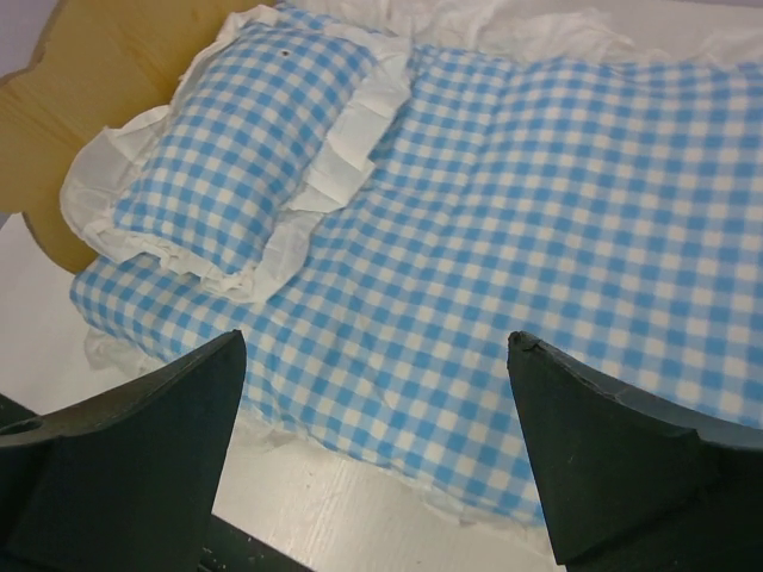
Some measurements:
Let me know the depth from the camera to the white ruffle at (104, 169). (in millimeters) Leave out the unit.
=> 363
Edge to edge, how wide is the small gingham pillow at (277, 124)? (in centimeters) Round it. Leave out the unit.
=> 17
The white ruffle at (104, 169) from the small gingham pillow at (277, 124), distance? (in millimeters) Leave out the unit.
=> 142
